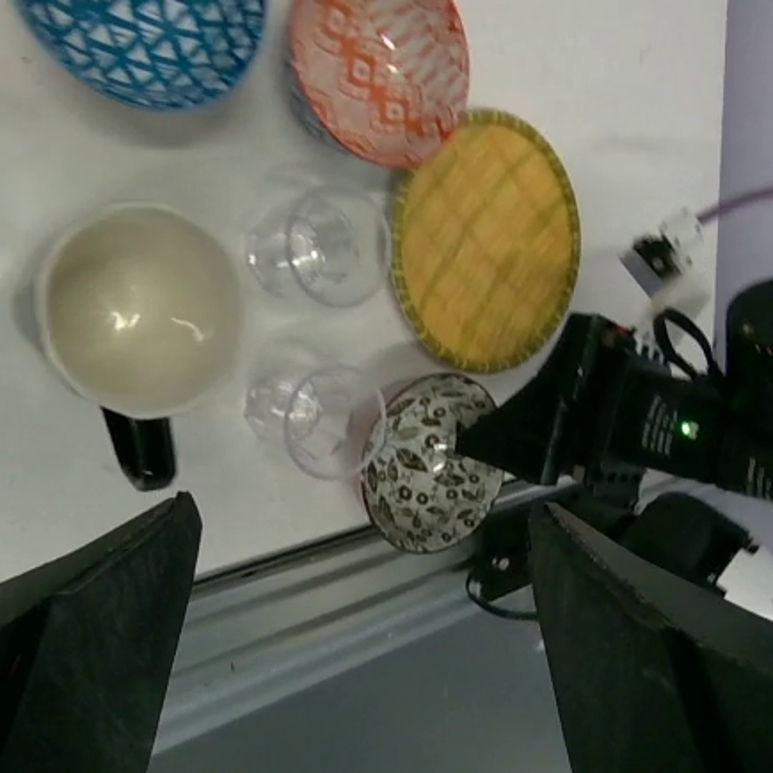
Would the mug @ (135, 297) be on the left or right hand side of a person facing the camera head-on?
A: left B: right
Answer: B: right
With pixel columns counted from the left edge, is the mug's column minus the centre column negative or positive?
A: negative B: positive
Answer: A: negative
